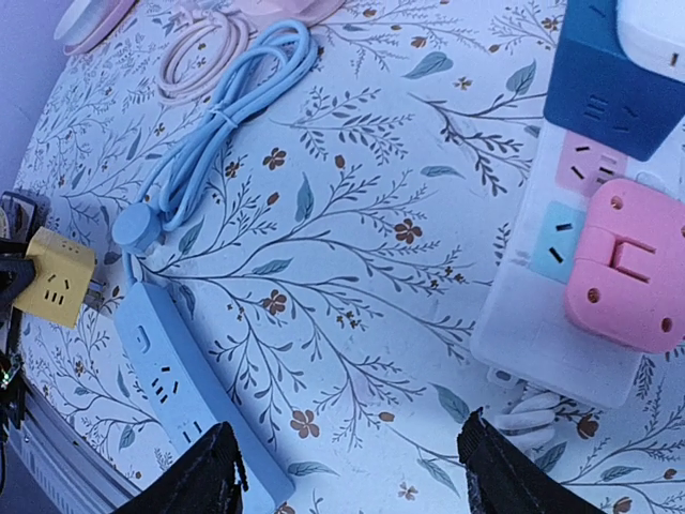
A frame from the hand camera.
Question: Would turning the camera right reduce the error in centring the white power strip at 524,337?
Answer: yes

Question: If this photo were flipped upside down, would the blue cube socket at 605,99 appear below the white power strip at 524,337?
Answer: yes

